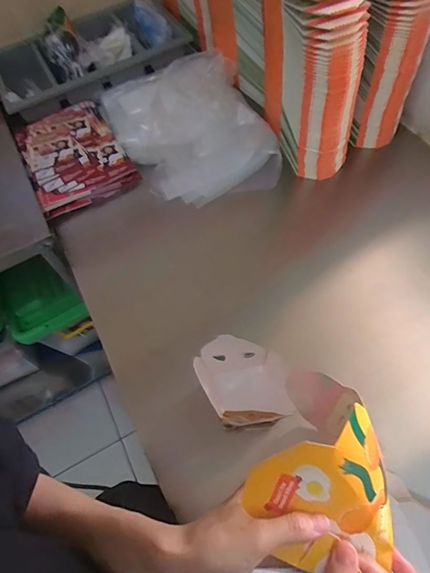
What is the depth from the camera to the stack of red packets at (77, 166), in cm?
91.8
